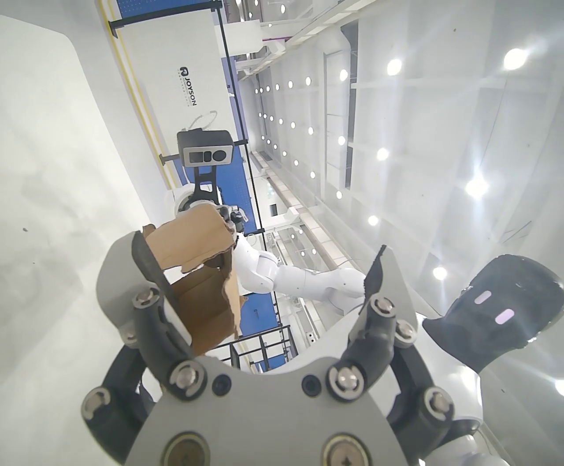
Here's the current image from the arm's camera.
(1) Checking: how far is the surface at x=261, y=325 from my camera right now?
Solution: 4.34 m
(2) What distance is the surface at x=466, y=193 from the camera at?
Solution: 3.32 m
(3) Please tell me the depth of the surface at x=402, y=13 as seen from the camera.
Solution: 3.25 m
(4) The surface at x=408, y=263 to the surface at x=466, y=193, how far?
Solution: 1.84 m
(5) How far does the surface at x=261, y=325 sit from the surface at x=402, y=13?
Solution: 6.27 m
